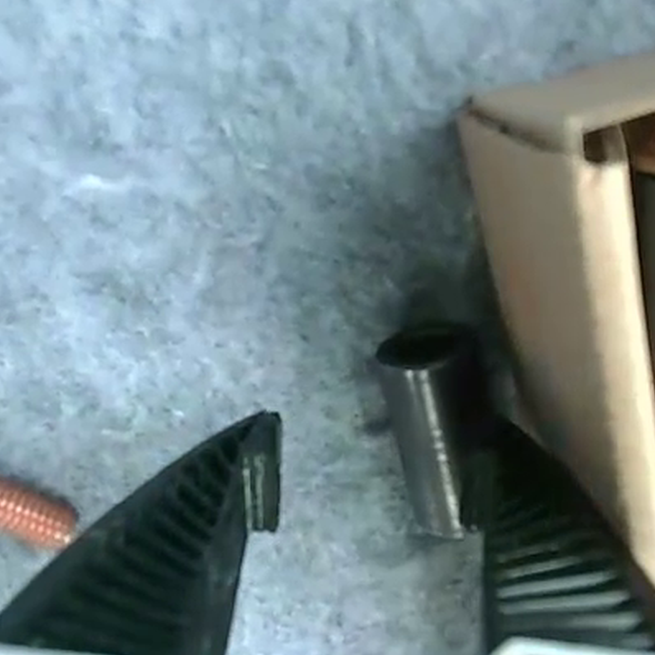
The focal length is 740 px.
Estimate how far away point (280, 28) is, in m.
0.102
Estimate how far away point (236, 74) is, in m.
0.104
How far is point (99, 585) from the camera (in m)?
0.083
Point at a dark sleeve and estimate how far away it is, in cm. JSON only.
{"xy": [433, 425], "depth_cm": 11.1}
